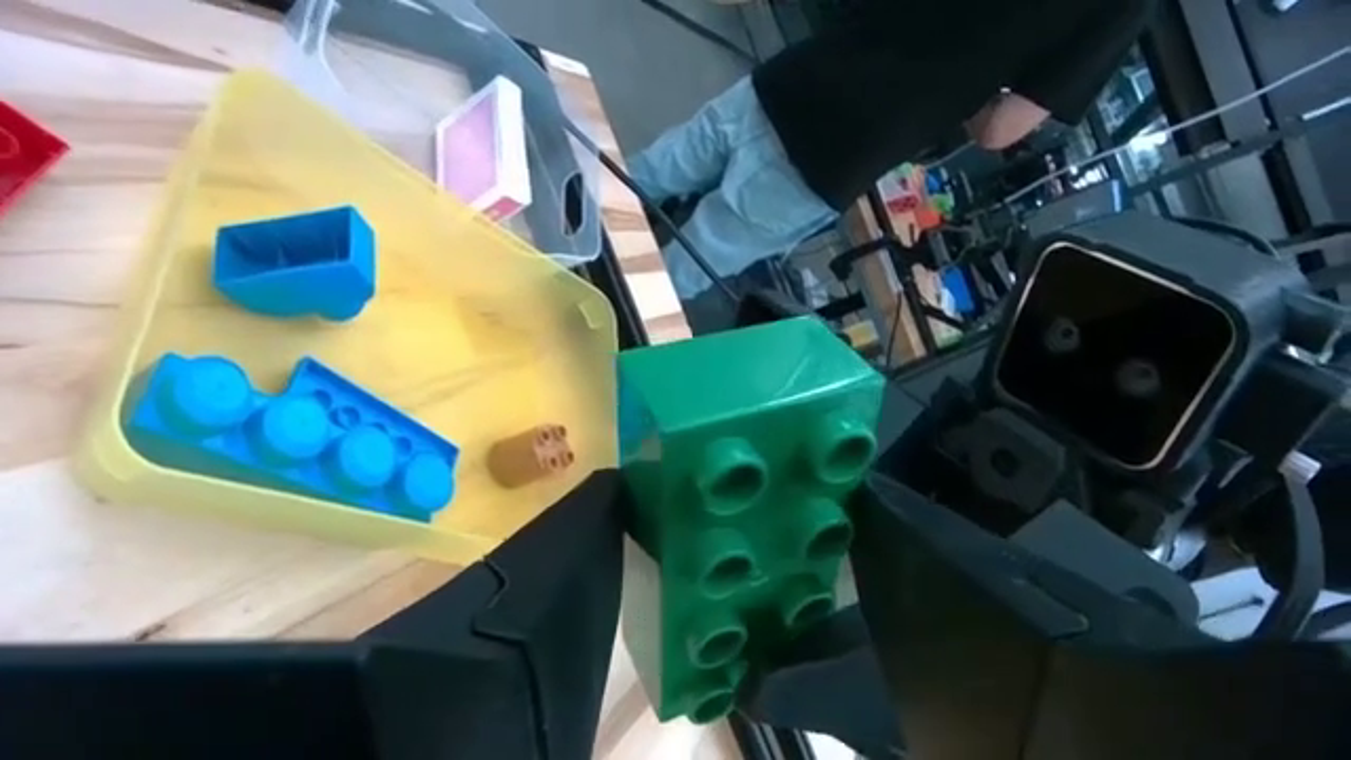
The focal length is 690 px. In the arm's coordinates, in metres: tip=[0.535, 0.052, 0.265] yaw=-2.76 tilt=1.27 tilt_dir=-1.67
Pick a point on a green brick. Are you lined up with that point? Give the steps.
Green brick: pixel (752, 402)
Going straight down, the gripper lands at: (52, 720)
Error right in the picture: about -0.024 m (measured parallel to the ground, though from here the point appears right of the landing spot)
Error up in the picture: about -0.001 m
Picture right, in the arm's axes = (cos(yaw), sin(yaw)) = (cos(-2.76), sin(-2.76)) = (-0.928, -0.372)
Picture up, in the arm's axes = (-sin(yaw), cos(yaw)) = (0.372, -0.928)
Move = error right * picture right + error up * picture up = -0.024 * (-0.928, -0.372) + (-0.001) * (0.372, -0.928) = (0.022, 0.010) m
Goal = tip + move = (0.535, 0.052) + (0.022, 0.010) = (0.557, 0.062) m
Distance to move = sqrt(0.022^2 + 0.010^2) = 0.024 m
Lined up (within 0.02 m)? 0.024 >= 0.02, so no
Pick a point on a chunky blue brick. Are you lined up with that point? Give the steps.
Chunky blue brick: pixel (292, 260)
Going straight down, the gripper lands at: (52, 720)
Error right in the picture: about -0.011 m (measured parallel to the ground, though from here the point appears right of the landing spot)
Error up in the picture: about 0.190 m
Picture right, in the arm's axes = (cos(yaw), sin(yaw)) = (cos(-2.76), sin(-2.76)) = (-0.928, -0.372)
Picture up, in the arm's axes = (-sin(yaw), cos(yaw)) = (0.372, -0.928)
Move = error right * picture right + error up * picture up = -0.011 * (-0.928, -0.372) + 0.190 * (0.372, -0.928) = (0.081, -0.172) m
Goal = tip + move = (0.535, 0.052) + (0.081, -0.172) = (0.616, -0.120) m
Distance to move = sqrt(0.081^2 + (-0.172)^2) = 0.190 m
Lined up (within 0.02 m)? 0.190 >= 0.02, so no
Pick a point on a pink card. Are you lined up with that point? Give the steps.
Pink card: pixel (480, 134)
Going straight down, the gripper lands at: (52, 720)
Error right in the picture: about 0.043 m
Error up in the picture: about 0.345 m
Picture right, in the arm's axes = (cos(yaw), sin(yaw)) = (cos(-2.76), sin(-2.76)) = (-0.928, -0.372)
Picture up, in the arm's axes = (-sin(yaw), cos(yaw)) = (0.372, -0.928)
Move = error right * picture right + error up * picture up = 0.043 * (-0.928, -0.372) + 0.345 * (0.372, -0.928) = (0.088, -0.336) m
Goal = tip + move = (0.535, 0.052) + (0.088, -0.336) = (0.623, -0.284) m
Distance to move = sqrt(0.088^2 + (-0.336)^2) = 0.347 m
Lined up (within 0.02 m)? 0.347 >= 0.02, so no
